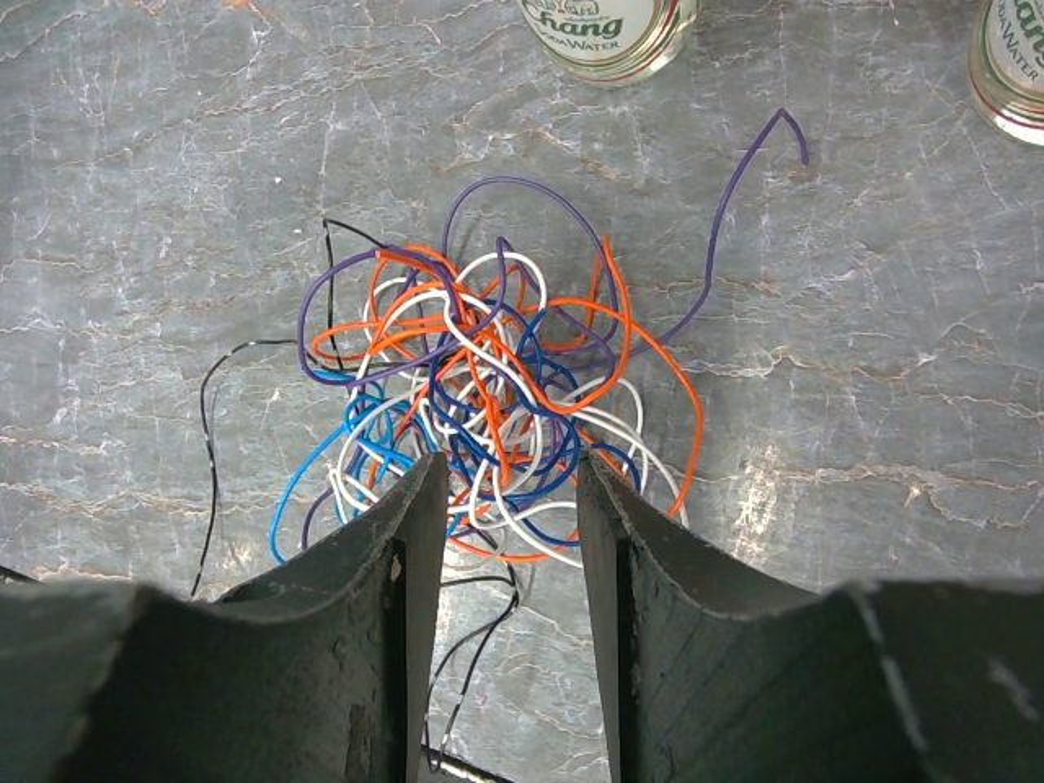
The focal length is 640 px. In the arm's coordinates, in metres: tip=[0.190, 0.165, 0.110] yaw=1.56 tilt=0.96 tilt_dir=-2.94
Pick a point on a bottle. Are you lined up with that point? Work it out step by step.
Bottle: at (610, 41)
Spot straight below the gripper: (572, 454)
Error right in the image ~ 0.019 m
Error up in the image ~ 0.132 m
Image right, in the arm's axes = (cos(yaw), sin(yaw)) = (cos(1.56), sin(1.56)) = (0.011, 1.000)
Image up, in the arm's axes = (-sin(yaw), cos(yaw)) = (-1.000, 0.011)
Move = error right * image right + error up * image up = 0.019 * (0.011, 1.000) + 0.132 * (-1.000, 0.011) = (-0.132, 0.020) m
Goal = tip + move = (0.190, 0.165) + (-0.132, 0.020) = (0.058, 0.185) m
Distance to move = sqrt((-0.132)**2 + 0.020**2) = 0.134 m
Lined up (within 0.02 m)? 0.134 >= 0.02, so no
